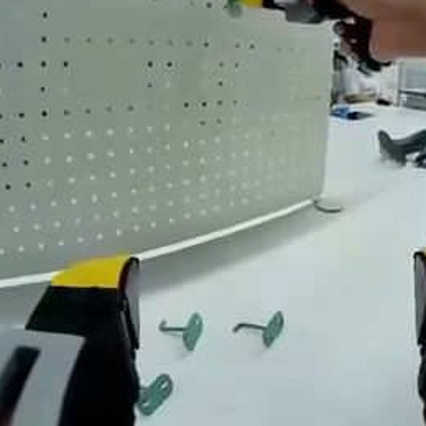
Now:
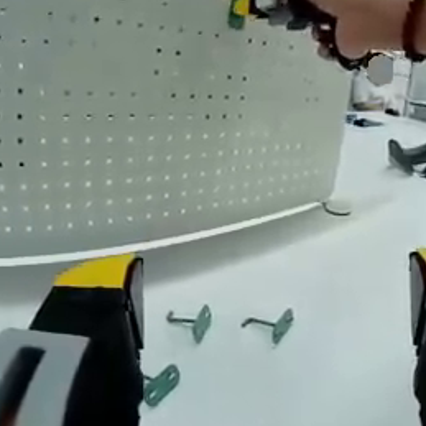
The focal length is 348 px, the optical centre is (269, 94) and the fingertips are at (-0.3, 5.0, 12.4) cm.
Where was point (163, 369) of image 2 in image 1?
[156, 378]
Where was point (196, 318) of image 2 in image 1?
[187, 326]
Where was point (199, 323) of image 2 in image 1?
[190, 331]
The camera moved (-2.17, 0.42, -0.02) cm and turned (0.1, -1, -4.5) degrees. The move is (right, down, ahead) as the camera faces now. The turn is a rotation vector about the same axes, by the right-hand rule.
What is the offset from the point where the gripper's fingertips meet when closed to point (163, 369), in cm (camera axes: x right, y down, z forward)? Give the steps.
Same point in image 1: (156, 378)
Lens distortion: too large to triangulate
Estimated depth ≈ 19.8 cm
Right of the camera ≈ -8.2 cm
Down from the camera ≈ 21.3 cm
From the fingertips = (right, down, depth) - fingertips = (-8.2, 21.3, 19.8) - (-0.3, 5.0, 12.4) = (-7.9, 16.3, 7.4) cm
If I closed now, would that point be between the fingertips? no
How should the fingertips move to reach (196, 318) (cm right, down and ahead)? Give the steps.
Same point in image 1: (187, 326)
Lens distortion: too large to triangulate
Estimated depth ≈ 26.7 cm
Right of the camera ≈ -6.7 cm
Down from the camera ≈ 20.5 cm
From the fingertips = (right, down, depth) - fingertips = (-6.7, 20.5, 26.7) - (-0.3, 5.0, 12.4) = (-6.4, 15.5, 14.3) cm
If I closed now, would that point be between the fingertips? no
